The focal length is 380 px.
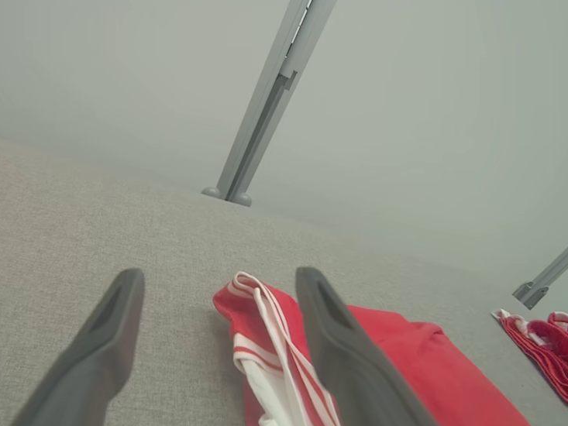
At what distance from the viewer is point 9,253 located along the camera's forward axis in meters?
0.239

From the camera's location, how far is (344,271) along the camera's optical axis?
433mm

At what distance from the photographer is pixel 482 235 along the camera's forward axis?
1.028m

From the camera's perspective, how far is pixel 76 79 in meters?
0.571

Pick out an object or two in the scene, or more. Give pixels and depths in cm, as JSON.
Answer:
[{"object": "garment", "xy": [429, 375], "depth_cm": 25.5}]

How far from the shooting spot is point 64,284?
0.239m

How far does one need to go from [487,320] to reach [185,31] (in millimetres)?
586

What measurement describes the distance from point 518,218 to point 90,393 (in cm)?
112.7

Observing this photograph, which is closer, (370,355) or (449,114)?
(370,355)

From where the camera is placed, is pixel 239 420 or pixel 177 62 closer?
pixel 239 420

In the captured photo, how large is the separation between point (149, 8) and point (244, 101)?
0.210 meters

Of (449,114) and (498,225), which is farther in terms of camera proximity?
(498,225)

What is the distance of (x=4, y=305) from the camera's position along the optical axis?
8.07 inches

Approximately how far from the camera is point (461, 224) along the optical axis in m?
0.990

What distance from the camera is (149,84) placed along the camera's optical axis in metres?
0.612

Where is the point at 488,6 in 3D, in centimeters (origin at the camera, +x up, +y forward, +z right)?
(35.8, 71.9, 35.1)

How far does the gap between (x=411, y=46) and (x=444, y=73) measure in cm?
9.1

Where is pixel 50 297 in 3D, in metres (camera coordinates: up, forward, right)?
(-0.054, 0.226, -0.150)
